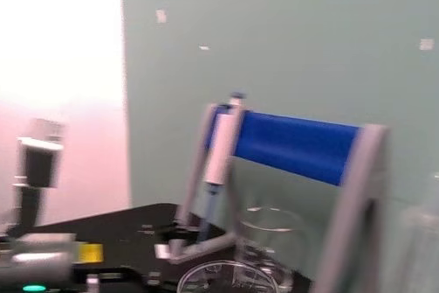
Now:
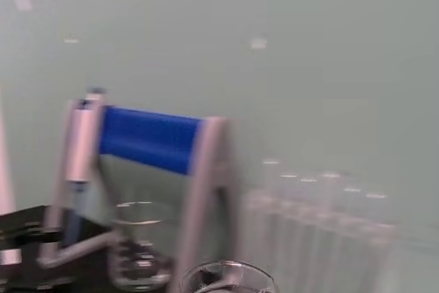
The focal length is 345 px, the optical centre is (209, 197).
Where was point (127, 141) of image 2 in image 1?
[268, 146]
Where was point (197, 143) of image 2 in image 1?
[352, 152]
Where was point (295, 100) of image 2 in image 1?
out of view
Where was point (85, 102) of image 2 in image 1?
[228, 107]
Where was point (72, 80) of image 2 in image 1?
[203, 87]
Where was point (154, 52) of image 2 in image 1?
[295, 58]
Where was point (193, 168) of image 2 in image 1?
[346, 178]
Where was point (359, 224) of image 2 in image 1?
out of view
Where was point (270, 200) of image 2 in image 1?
[433, 219]
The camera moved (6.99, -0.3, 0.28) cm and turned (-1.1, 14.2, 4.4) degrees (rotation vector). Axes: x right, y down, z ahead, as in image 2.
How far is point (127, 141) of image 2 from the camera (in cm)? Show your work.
In image 1: (268, 146)
Lens distortion: small
Without the rotation = (268, 146) rotated by (1.1, -14.2, -4.4) degrees = (178, 139)
Parallax in x = 178 - 127 = 51 px
Pixels from centre = 178 - 209 = -31 px
Depth = (focal length · move right - pixels from centre · move ahead) / parallax = (345 · 6.99 - (-31) · 0.28) / 51 = (2411.55 - (-8.68)) / 51 = 2420.23 / 51 = 47.5 cm
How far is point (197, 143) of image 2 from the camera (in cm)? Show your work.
In image 1: (352, 152)
Lens distortion: small
Without the rotation = (352, 152) rotated by (1.1, -14.2, -4.4) degrees = (256, 141)
Parallax in x = 256 - 197 = 59 px
Pixels from centre = 256 - 209 = 47 px
Depth = (focal length · move right - pixels from centre · move ahead) / parallax = (345 · 6.99 - 47 · 0.28) / 59 = (2411.55 - 13.16) / 59 = 2398.39 / 59 = 40.7 cm
